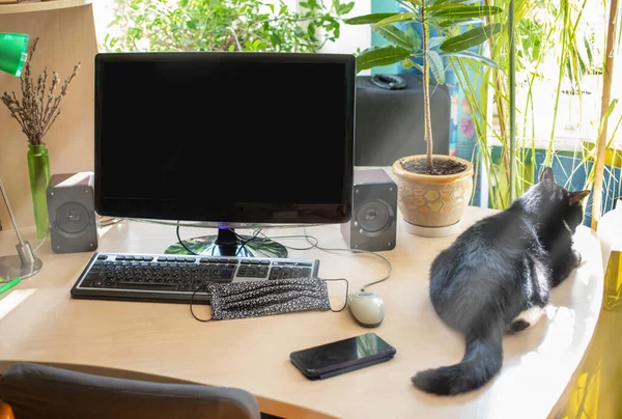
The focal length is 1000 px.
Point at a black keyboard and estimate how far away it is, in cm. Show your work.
Position in the image: (177, 276)
Edges: (76, 282), (318, 266)
Apparent size = √((318 − 76)² + (282 − 266)²) = 243 px
Real size ≈ 44.7 cm
Depth = focal length × real size ÷ apparent size = 1000 × 44.7 ÷ 243 = 184.0 cm
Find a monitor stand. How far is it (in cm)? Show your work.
Position in the image: (230, 246)
Edges: (169, 246), (286, 248)
Apparent size = √((286 − 169)² + (248 − 246)²) = 117 px
Real size ≈ 23.4 cm
Depth = focal length × real size ÷ apparent size = 1000 × 23.4 ÷ 117 = 200.0 cm
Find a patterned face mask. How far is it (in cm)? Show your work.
Position in the image: (266, 299)
Edges: (190, 307), (345, 280)
Apparent size = √((345 − 190)² + (307 − 280)²) = 157 px
Real size ≈ 27.8 cm
Depth = focal length × real size ÷ apparent size = 1000 × 27.8 ÷ 157 = 177.1 cm
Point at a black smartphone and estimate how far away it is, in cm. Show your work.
Position in the image: (342, 356)
Edges: (293, 364), (394, 347)
Apparent size = √((394 − 293)² + (364 − 347)²) = 102 px
Real size ≈ 16.2 cm
Depth = focal length × real size ÷ apparent size = 1000 × 16.2 ÷ 102 = 158.8 cm
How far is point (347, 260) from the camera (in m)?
1.94
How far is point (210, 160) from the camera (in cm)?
186.9
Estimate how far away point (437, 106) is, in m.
2.66
